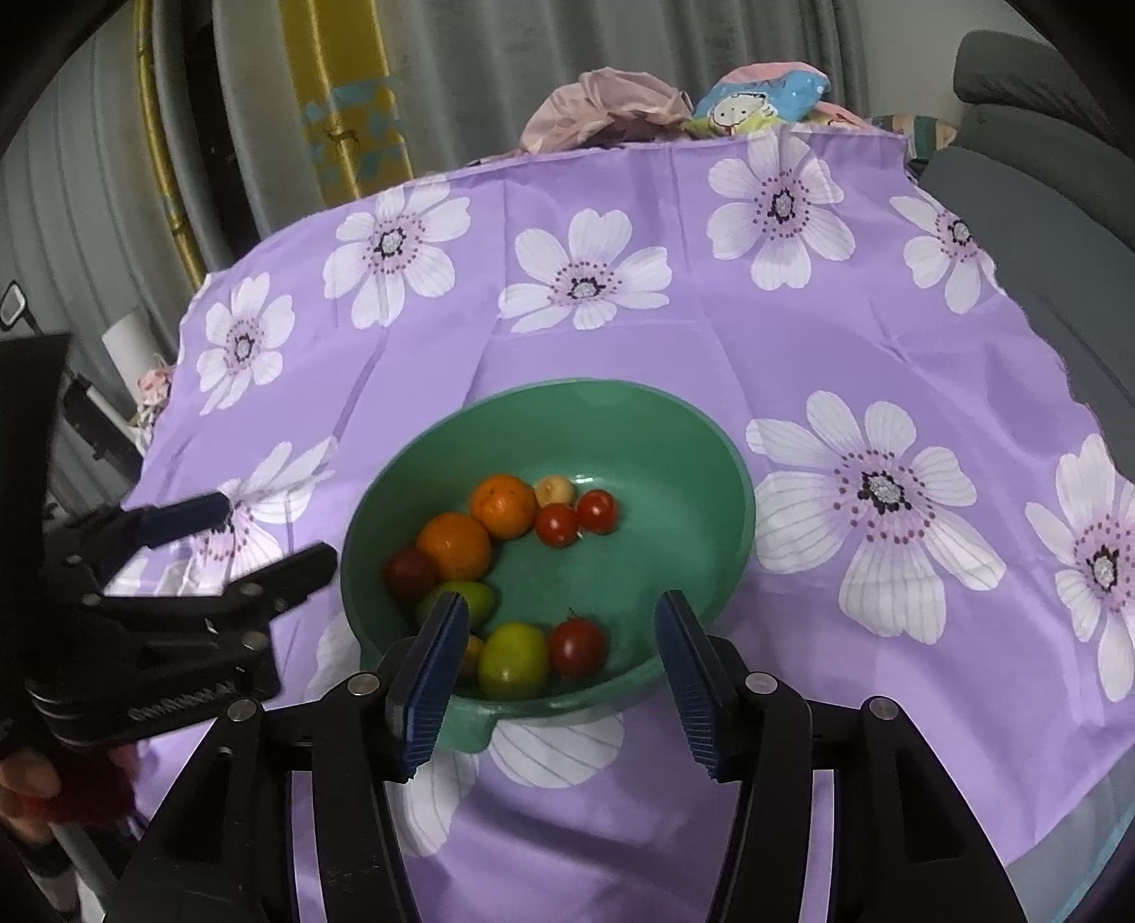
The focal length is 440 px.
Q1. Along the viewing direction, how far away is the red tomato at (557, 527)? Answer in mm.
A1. Roughly 266 millimetres from the viewpoint.

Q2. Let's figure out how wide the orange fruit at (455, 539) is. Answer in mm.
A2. About 46 millimetres.

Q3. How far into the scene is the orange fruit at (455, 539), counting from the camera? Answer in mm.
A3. It's 250 millimetres away.

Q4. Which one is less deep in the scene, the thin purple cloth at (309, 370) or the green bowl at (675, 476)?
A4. Looks like the green bowl.

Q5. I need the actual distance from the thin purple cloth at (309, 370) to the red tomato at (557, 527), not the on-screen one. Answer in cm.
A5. The distance is about 51.6 centimetres.

